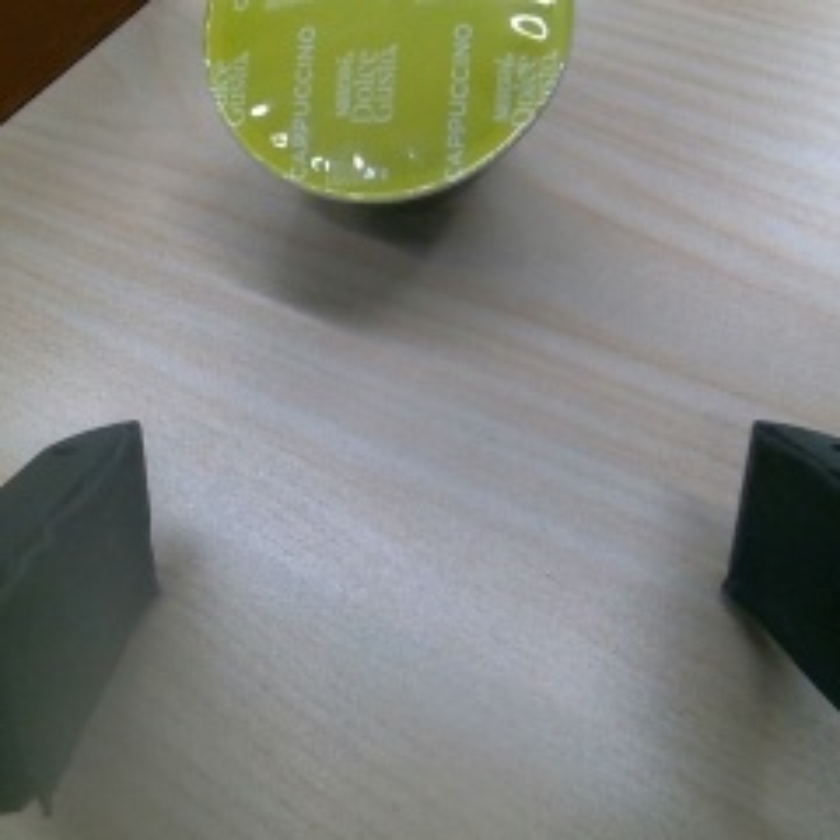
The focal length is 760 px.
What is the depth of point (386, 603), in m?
0.10
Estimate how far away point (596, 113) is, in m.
0.15
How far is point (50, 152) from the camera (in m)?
0.14
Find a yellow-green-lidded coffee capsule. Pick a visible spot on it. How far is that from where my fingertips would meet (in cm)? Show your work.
Where the fingertips would meet: at (437, 463), depth ~ 11.2 cm
Yellow-green-lidded coffee capsule: at (379, 96), depth ~ 10.3 cm
Ahead = object depth - fingertip depth = 10.3 - 11.2 = -0.9 cm
Right of the fingertips ~ -0.8 cm
Down from the fingertips ~ -5.0 cm
Total distance = sqrt(ahead**2 + right**2 + down**2) = sqrt((-0.9)**2 + (-0.8)**2 + (-5.0)**2) = 5.1 cm
